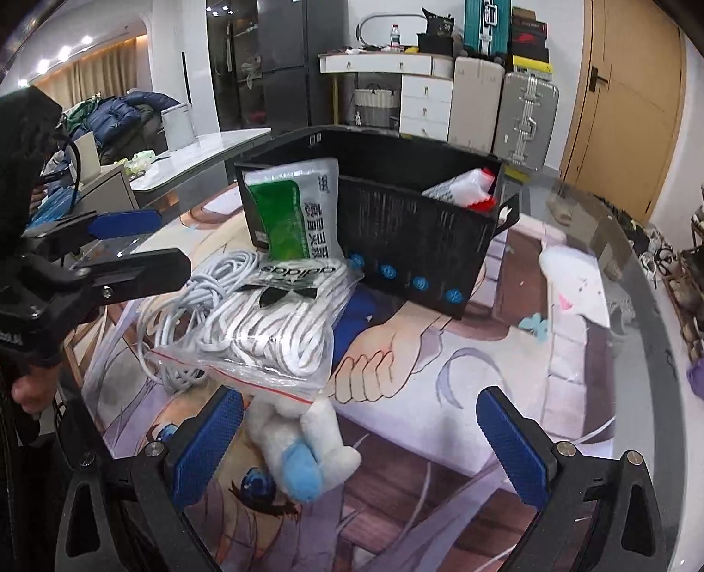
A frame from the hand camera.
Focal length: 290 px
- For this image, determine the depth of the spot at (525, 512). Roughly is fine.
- 0.08 m
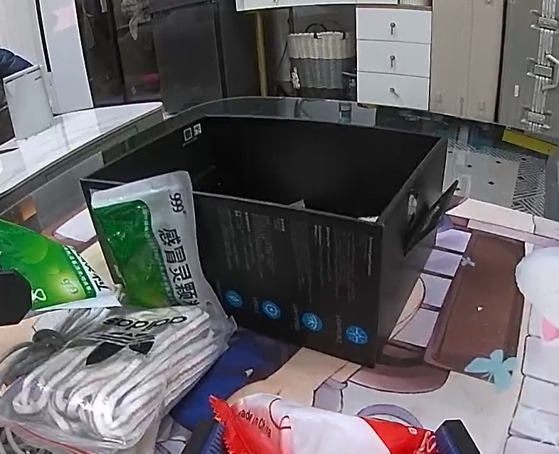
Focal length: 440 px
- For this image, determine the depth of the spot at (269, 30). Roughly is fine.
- 2.33 m
